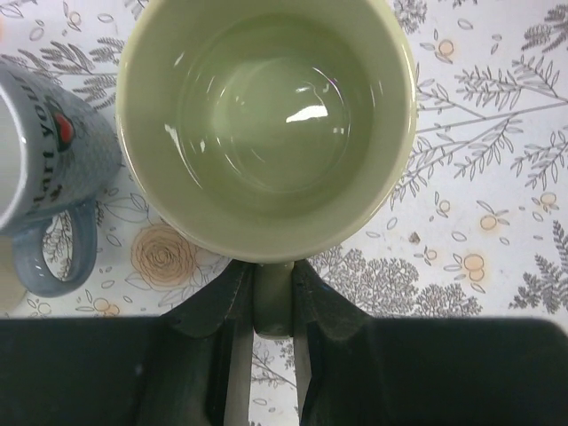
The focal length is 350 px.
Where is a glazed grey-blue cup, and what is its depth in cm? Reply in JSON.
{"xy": [59, 151], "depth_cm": 12.4}
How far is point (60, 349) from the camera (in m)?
0.032
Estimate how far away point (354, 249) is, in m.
0.198
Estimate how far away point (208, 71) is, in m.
0.128
